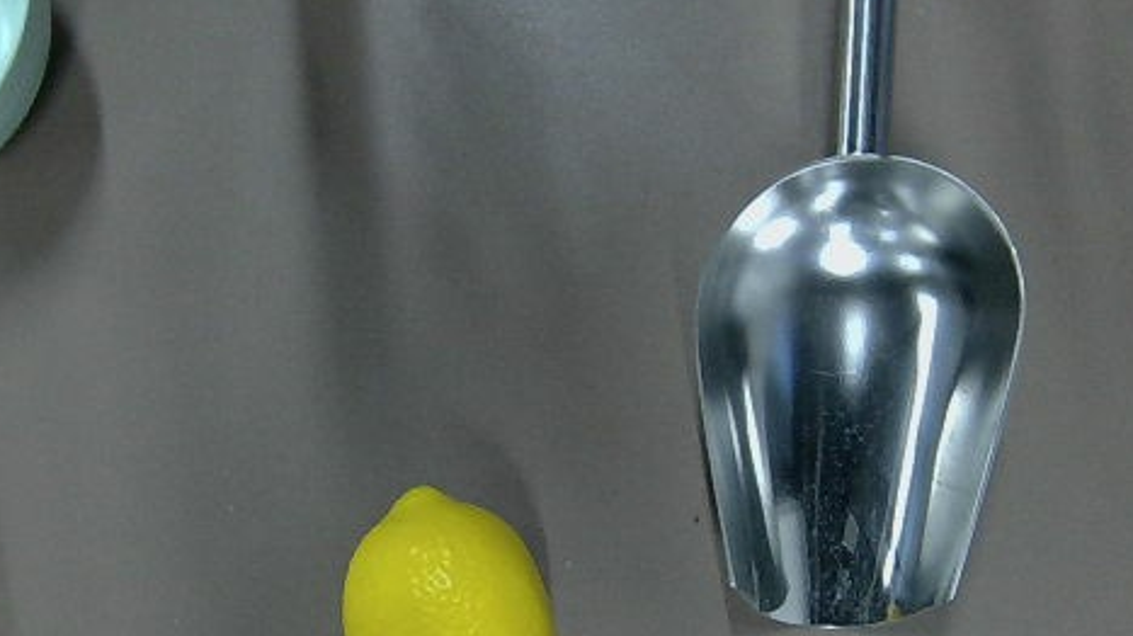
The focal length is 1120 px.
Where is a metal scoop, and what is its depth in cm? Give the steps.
Pixel: (860, 377)
Opposite edges: (707, 264), (1017, 264)
Apparent size = 1017 - 707 = 310 px
Real size ≈ 9.1 cm
Distance = focal length · real size / apparent size = 1120 · 9.1 / 310 = 32.9 cm
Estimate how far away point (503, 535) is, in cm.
34.8
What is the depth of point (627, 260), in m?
0.389
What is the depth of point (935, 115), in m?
0.379
